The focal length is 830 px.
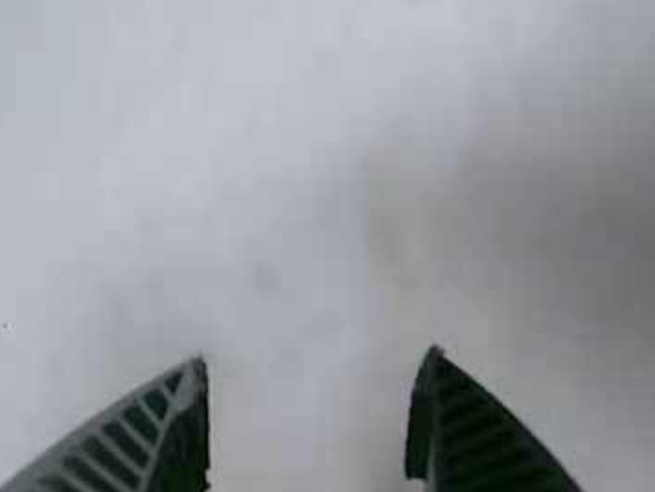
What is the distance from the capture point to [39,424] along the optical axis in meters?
0.178

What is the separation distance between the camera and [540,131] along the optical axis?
15.5 cm

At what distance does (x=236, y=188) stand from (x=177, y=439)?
0.076m

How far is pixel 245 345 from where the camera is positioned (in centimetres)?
16.5

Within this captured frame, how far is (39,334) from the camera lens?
186 millimetres

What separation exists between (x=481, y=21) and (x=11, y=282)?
4.79 inches

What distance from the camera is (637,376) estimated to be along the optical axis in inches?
5.38

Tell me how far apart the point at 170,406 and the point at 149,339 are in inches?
2.37

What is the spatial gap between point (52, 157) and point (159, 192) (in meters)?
0.037

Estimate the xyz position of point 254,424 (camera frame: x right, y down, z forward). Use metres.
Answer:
(-0.014, 0.034, 0.159)

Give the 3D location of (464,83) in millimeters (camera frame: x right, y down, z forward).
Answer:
(26, -31, 164)

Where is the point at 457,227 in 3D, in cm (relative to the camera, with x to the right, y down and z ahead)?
(2.4, -0.3, 15.5)

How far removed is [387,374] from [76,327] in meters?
0.074

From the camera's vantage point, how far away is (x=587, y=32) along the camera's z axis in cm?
15.8

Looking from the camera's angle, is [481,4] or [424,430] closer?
[424,430]

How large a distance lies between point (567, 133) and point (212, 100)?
0.078 meters

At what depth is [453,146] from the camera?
0.527 ft

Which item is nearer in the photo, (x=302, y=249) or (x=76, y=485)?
(x=76, y=485)

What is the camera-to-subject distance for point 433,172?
0.527 feet

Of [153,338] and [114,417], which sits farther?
[153,338]

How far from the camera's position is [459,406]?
0.388ft
